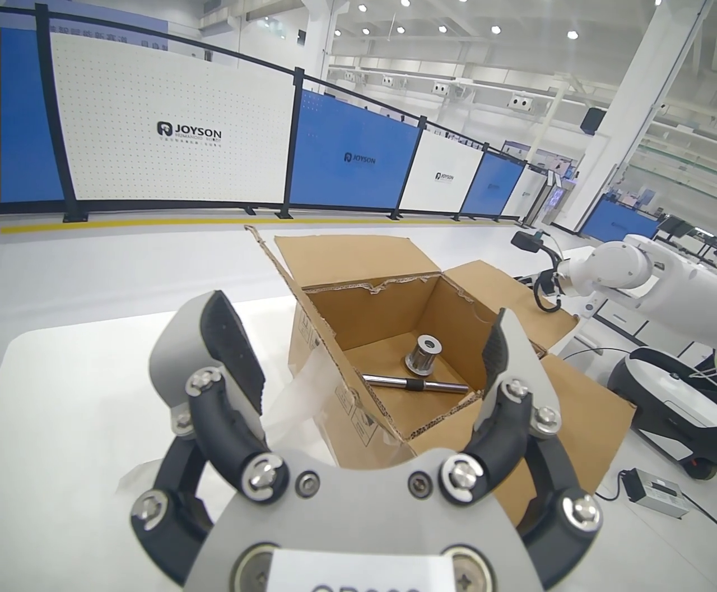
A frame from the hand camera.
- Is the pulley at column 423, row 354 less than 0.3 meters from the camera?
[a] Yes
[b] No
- b
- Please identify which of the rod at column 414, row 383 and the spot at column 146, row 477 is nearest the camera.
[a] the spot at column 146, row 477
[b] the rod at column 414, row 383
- a
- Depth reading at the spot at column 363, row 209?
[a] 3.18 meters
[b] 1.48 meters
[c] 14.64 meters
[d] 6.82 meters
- a
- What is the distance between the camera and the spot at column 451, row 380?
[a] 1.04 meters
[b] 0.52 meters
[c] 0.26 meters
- b
